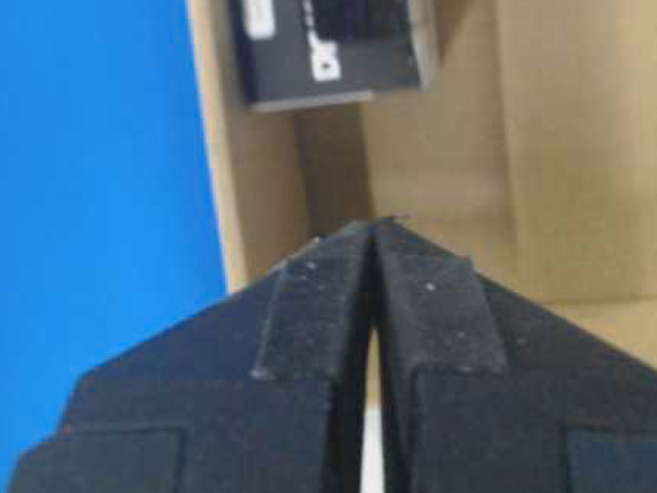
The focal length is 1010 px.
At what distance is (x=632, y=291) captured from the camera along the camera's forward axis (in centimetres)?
31.6

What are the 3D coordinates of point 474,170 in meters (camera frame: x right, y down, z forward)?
(0.046, -0.024, 0.316)

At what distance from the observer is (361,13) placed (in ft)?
0.870

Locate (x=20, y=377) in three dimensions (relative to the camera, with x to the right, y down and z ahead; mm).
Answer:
(-111, 47, 365)

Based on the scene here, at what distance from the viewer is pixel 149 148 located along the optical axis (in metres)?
0.335

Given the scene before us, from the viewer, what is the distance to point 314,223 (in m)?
0.331

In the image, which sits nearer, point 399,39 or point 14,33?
point 399,39

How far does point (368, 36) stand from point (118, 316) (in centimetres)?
14.4

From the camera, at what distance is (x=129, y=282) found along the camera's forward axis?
13.70 inches

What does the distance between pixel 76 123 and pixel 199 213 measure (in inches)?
2.00

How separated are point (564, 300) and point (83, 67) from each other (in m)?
0.174

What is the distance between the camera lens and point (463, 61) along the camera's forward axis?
1.013 ft

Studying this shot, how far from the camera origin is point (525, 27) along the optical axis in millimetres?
303

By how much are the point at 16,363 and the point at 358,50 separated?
0.181 m

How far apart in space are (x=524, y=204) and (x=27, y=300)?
6.91 inches

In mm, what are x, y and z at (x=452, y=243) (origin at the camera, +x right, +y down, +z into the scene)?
(40, -1, 324)

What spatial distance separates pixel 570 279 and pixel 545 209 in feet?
0.079

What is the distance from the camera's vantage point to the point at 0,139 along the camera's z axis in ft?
1.128

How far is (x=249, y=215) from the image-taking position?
10.75 inches

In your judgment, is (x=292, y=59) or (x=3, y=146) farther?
(x=3, y=146)

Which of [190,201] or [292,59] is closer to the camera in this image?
[292,59]
